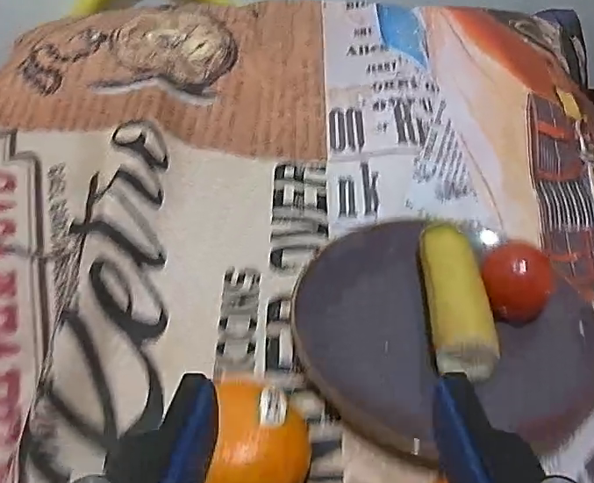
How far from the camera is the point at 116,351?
29.2cm

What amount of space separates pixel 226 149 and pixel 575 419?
1.063ft

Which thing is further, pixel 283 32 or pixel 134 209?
pixel 283 32

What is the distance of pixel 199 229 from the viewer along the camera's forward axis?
0.373 metres

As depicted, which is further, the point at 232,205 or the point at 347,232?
the point at 232,205

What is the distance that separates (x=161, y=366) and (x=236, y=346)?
4.5cm

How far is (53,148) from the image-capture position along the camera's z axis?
0.400 m

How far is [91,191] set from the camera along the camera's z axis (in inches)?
14.43

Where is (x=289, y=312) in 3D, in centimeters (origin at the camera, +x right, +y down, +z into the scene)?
(-0.5, 4.2, 32.3)

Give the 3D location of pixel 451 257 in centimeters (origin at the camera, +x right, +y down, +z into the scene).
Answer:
(9.5, 1.0, 32.2)

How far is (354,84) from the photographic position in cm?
50.2

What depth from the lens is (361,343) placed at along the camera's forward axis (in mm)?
302

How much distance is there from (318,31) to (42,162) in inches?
12.76

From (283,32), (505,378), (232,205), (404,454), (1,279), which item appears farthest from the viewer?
(283,32)

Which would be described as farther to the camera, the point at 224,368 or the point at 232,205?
the point at 232,205

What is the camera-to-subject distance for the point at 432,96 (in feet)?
1.586

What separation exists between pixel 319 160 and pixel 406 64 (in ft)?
0.509

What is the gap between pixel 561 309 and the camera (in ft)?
1.053

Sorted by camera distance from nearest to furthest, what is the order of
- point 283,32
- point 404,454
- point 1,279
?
1. point 404,454
2. point 1,279
3. point 283,32

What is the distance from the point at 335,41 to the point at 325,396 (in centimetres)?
40.0

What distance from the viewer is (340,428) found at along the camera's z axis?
0.266 metres

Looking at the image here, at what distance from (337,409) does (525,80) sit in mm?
400

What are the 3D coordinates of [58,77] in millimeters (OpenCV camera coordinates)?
(-219, -149, 443)
